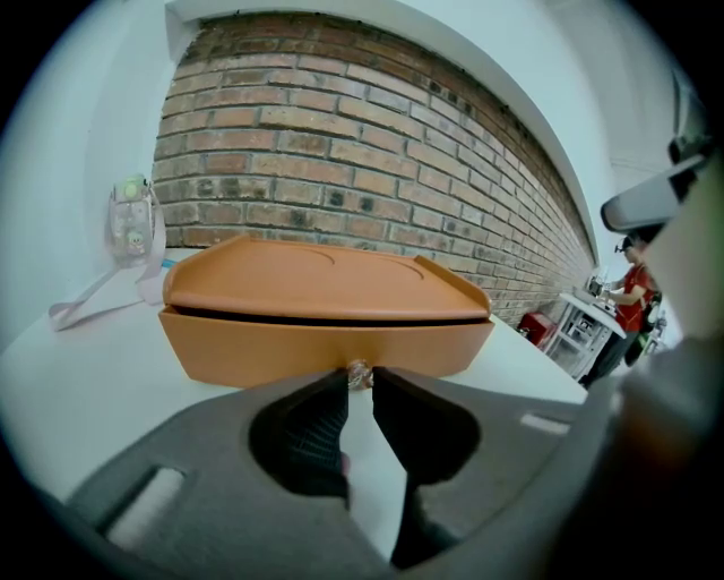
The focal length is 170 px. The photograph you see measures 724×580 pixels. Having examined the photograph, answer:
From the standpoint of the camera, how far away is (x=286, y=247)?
0.595ft

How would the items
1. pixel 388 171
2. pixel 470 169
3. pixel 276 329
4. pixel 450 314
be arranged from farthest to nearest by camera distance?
pixel 470 169 > pixel 388 171 > pixel 450 314 > pixel 276 329

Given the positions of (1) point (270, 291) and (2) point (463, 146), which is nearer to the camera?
(1) point (270, 291)

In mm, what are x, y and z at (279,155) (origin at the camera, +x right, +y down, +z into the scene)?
(-184, -298, 311)

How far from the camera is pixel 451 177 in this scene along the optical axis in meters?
0.433

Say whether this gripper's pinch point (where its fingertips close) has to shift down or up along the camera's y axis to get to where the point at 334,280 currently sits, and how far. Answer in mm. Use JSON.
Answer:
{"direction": "up", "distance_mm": 59}

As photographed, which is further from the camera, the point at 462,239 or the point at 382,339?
the point at 462,239

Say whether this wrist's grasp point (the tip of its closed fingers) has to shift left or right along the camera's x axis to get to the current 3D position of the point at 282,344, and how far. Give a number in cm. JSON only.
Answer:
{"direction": "left", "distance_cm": 5.9}

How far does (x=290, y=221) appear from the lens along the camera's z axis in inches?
15.01

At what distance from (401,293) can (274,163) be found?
40.9 cm

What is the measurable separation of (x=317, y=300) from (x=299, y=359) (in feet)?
0.138

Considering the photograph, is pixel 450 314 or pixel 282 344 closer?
pixel 282 344

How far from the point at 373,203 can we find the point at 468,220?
0.351m

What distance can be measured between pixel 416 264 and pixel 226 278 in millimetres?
217

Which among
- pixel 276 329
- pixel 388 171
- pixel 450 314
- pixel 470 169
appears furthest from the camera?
pixel 470 169

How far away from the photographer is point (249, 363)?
4.02 inches

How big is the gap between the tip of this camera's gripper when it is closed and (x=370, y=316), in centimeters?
3.4

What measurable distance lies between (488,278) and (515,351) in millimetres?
587

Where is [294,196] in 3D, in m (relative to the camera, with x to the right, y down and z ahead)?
(-0.156, -0.213, 0.360)

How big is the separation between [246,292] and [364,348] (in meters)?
0.085

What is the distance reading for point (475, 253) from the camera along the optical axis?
1.899 feet

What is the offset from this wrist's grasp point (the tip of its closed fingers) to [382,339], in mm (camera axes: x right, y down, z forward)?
(7, -18, 2)

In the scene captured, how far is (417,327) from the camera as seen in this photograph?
0.116 m

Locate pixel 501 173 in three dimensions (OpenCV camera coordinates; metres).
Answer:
(0.531, -0.428, 0.466)

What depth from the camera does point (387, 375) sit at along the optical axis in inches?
3.37

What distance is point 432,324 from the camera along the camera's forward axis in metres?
0.122

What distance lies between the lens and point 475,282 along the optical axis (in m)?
0.645
